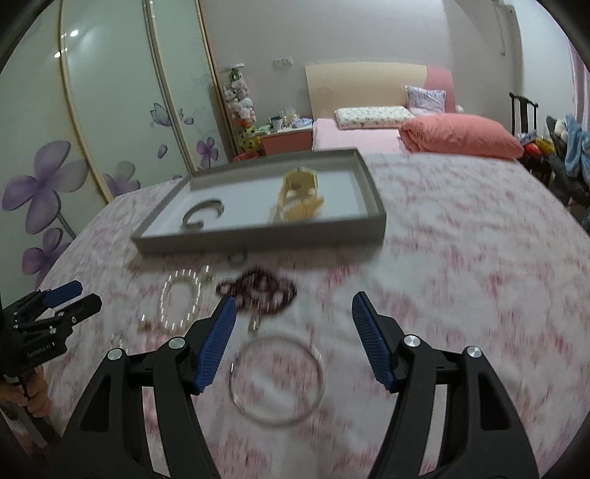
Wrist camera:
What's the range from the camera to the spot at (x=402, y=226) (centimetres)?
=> about 23.7 centimetres
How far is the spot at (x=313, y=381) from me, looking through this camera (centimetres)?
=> about 13.3 centimetres
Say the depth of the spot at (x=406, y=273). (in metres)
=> about 0.187 metres
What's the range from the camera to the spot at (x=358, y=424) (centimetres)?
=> about 10.3 centimetres
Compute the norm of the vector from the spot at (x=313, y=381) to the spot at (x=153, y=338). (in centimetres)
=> about 15.3 centimetres
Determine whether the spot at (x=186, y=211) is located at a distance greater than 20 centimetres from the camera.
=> yes
